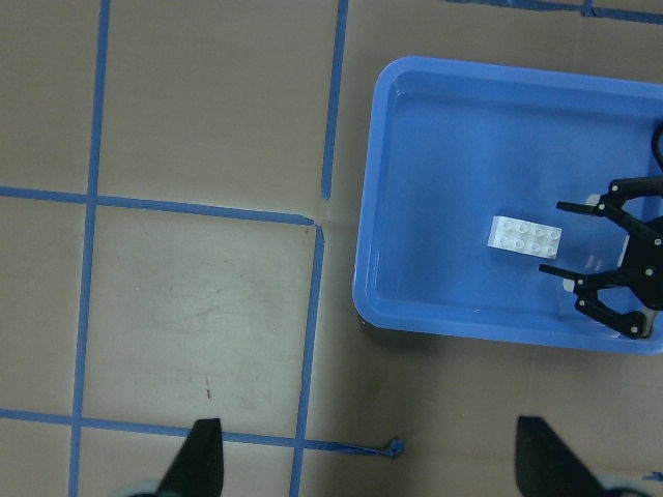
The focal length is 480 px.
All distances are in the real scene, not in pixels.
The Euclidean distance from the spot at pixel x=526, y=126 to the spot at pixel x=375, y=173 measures 168 mm.
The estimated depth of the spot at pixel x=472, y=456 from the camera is 519 mm.
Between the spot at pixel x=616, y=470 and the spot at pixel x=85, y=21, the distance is 737 mm.
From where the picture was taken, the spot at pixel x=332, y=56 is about 489 mm away.
